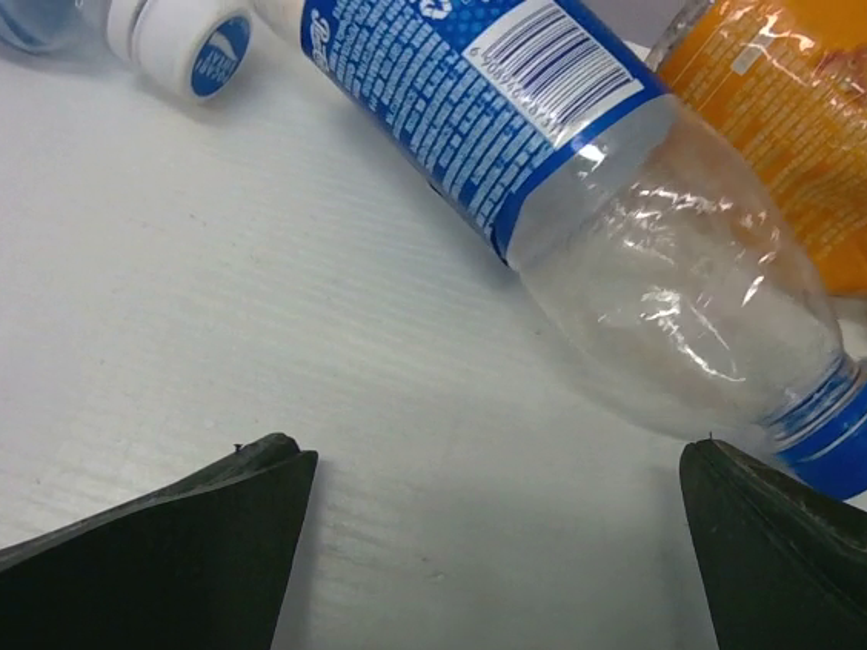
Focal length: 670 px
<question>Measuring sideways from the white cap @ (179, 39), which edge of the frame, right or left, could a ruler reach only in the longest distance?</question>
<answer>right</answer>
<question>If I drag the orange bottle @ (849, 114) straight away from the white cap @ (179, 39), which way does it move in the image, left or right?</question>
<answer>right</answer>
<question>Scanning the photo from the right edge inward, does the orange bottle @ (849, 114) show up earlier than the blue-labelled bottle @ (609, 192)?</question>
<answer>yes</answer>
